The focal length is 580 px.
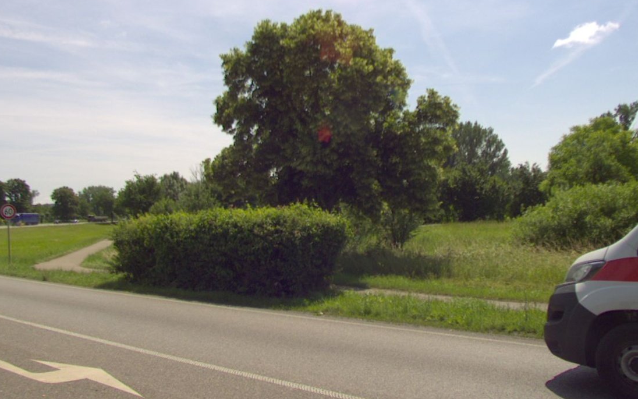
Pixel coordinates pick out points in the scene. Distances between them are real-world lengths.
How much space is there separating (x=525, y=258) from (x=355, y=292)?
17.9 feet

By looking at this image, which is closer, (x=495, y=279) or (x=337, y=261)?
(x=337, y=261)

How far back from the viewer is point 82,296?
14.2 metres

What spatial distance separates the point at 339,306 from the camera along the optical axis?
425 inches

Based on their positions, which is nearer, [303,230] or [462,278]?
[303,230]

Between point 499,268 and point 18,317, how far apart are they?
11.8 m

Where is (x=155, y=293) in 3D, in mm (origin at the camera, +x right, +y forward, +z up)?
(-4212, 14821, -2350)

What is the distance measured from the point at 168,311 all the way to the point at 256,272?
7.61ft

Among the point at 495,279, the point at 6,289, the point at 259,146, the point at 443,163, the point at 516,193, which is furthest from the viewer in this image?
the point at 516,193

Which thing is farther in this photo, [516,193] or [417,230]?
[516,193]

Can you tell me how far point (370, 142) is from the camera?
20114mm

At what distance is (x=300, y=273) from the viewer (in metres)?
12.4

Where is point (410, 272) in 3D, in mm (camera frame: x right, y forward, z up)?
(2701, 17089, -2102)

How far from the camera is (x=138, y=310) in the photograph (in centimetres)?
1130

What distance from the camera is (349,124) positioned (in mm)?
17320

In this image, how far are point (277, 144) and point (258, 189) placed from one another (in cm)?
397

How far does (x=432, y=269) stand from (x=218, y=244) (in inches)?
262

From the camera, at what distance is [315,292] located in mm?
12490

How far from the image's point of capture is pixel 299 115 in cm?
1969

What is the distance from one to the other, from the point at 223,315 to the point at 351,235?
3.72 metres

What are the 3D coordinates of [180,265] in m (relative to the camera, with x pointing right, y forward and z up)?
(-3.60, 14.94, -1.65)

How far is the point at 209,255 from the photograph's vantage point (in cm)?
1383

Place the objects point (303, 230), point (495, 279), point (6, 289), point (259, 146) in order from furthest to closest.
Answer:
point (259, 146)
point (6, 289)
point (495, 279)
point (303, 230)
